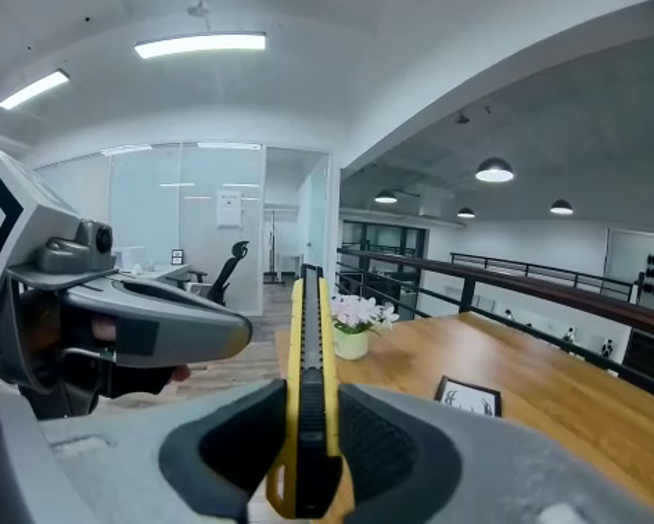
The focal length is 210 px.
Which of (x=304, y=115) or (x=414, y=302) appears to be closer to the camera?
(x=304, y=115)

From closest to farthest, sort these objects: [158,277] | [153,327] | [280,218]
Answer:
[153,327], [158,277], [280,218]

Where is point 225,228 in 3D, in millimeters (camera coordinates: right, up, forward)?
(-1328, 464, 2550)

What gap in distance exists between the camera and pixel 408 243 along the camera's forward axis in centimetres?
711.3

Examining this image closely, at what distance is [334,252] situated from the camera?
2.96 metres

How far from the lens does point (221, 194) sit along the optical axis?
2497 mm

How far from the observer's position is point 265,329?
2.43 metres

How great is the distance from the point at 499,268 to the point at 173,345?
23.670 ft

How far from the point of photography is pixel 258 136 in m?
2.54

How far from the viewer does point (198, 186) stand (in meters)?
2.39

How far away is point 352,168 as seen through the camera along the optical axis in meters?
2.88

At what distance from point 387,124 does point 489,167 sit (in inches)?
61.18

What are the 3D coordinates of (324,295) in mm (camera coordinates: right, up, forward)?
(-1, -23, 141)

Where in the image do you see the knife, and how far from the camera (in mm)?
(309, 386), 100 mm

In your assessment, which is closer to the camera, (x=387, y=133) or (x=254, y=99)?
(x=387, y=133)

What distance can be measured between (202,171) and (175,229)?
2.799 ft

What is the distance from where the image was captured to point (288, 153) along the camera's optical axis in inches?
115.03

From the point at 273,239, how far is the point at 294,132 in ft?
9.71
